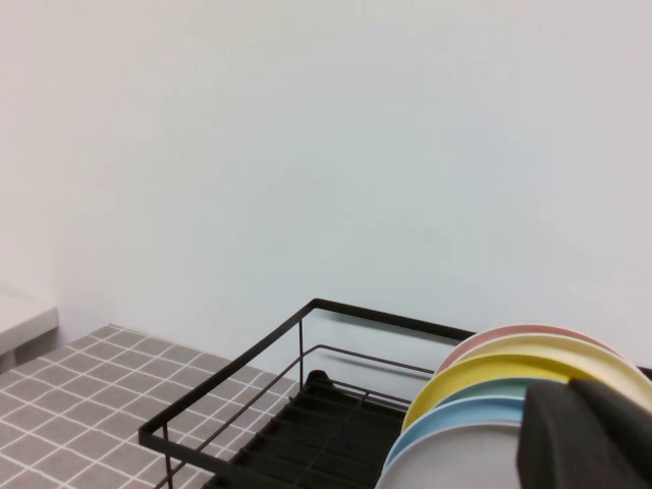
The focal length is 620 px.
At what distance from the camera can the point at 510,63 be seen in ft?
1.719

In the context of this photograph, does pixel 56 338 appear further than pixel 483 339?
Yes

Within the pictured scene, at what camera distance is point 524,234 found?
0.560m

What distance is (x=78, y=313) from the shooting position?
89.0 cm

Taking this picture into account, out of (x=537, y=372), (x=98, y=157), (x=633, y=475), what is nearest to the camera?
(x=633, y=475)

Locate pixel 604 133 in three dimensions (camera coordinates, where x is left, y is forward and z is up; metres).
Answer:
(-0.228, 0.506, 0.101)

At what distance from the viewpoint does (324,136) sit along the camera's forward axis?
0.624m

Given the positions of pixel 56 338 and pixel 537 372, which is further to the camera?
pixel 56 338

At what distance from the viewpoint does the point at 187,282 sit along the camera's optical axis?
775 millimetres

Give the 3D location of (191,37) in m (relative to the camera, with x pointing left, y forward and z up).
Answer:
(0.142, 0.665, 0.236)

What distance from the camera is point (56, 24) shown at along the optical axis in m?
0.747

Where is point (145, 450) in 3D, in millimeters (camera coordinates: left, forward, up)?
(176, 612, -190)

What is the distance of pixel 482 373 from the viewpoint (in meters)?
0.397

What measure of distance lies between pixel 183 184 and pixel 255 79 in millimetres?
161

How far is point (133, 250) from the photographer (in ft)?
2.628

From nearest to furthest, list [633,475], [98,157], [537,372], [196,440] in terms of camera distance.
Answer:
[633,475], [537,372], [196,440], [98,157]

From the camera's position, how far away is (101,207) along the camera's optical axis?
80.4cm

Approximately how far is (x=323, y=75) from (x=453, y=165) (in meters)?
0.156

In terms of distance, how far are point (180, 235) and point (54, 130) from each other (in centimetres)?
22.3

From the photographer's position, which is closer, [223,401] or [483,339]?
[483,339]

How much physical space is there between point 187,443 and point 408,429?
32.2 centimetres

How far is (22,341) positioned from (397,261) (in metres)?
0.589

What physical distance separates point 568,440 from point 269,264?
24.52 inches
